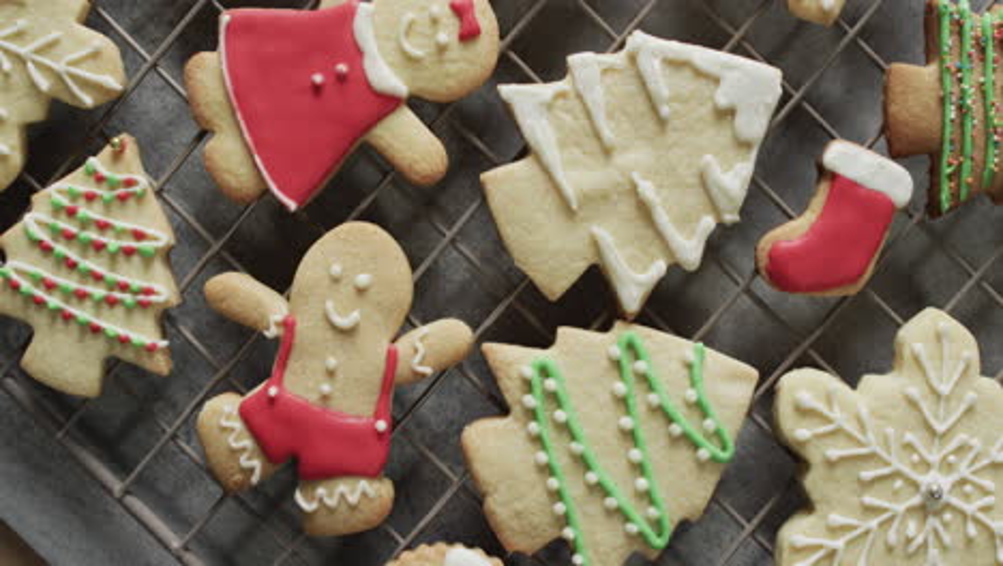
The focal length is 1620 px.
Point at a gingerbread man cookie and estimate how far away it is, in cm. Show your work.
Pixel: (326, 378)
Edge pixels: (307, 530), (371, 226)
Span in the image = sqrt((371 - 307)^2 + (530 - 226)^2) = 311 px
True span ≈ 9.5 cm
Depth = focal length * true span / span in the image = 1620 * 9.5 / 311 = 49.5 cm
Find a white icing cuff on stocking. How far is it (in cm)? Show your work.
Pixel: (869, 170)
Edge pixels: (826, 149), (911, 191)
Span in the image = sqrt((911 - 826)^2 + (191 - 149)^2) = 95 px
True span ≈ 2.9 cm
Depth = focal length * true span / span in the image = 1620 * 2.9 / 95 = 49.5 cm
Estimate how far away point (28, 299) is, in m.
0.492
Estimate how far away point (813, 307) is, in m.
0.535
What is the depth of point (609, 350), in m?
0.496
